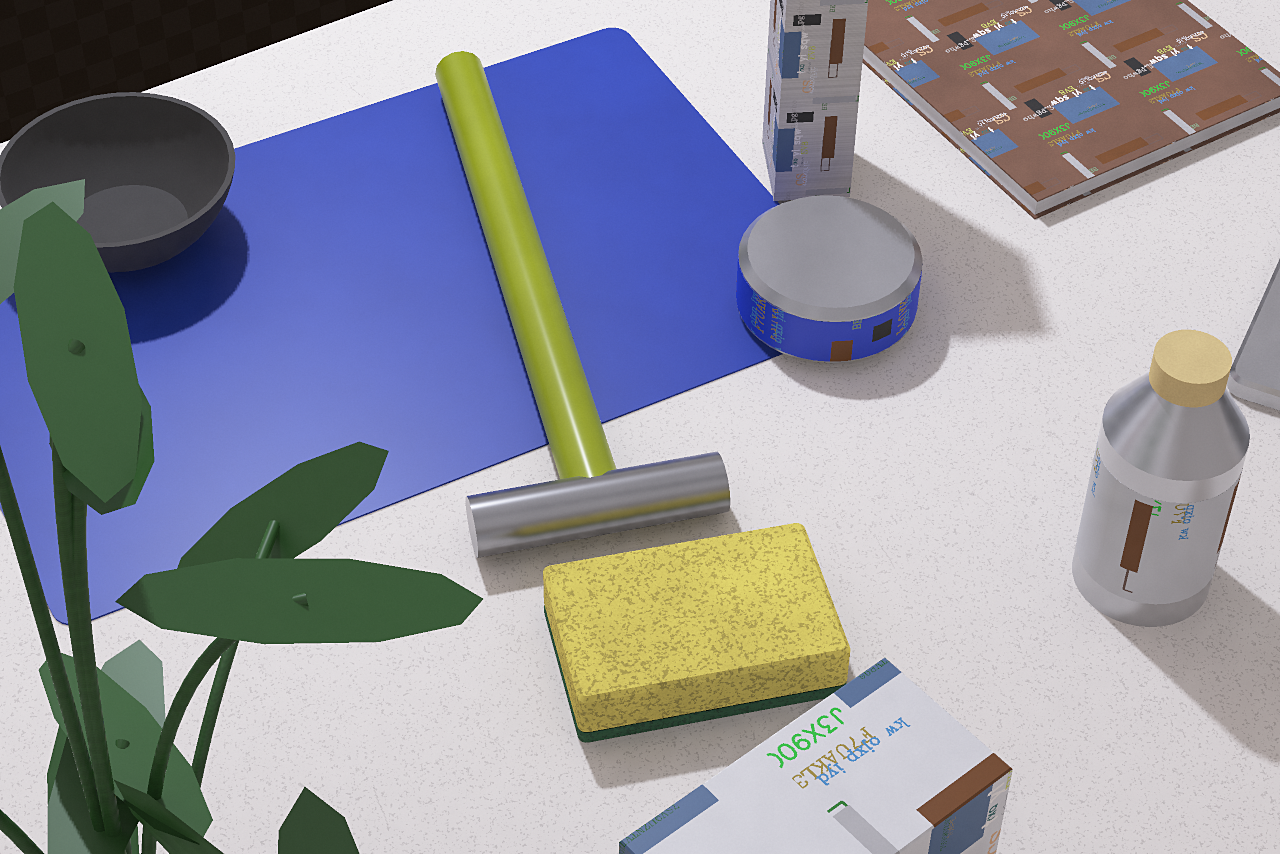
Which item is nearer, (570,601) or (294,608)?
(294,608)

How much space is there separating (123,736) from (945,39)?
0.733 m

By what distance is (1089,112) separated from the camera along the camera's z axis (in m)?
1.243

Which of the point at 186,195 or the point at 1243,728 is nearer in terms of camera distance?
the point at 1243,728

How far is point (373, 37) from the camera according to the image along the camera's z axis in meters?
1.301

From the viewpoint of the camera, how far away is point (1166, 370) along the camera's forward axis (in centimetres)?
94.9

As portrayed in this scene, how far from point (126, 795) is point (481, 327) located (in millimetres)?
521

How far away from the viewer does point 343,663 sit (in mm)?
1011

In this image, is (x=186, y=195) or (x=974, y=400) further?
(x=186, y=195)

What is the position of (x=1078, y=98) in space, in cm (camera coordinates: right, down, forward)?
(22.3, -16.7, 125.1)

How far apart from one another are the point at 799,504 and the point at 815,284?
0.108m

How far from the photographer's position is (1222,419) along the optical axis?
962 mm

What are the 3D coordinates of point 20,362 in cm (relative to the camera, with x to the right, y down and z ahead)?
(-28.4, -3.0, 112.9)

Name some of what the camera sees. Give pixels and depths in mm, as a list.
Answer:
- can (828, 279): 1121 mm
- bowl (128, 171): 1209 mm

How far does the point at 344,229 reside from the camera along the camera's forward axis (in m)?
1.194

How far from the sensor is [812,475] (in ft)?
3.563

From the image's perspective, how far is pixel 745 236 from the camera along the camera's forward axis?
114.4 centimetres

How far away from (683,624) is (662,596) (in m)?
0.017
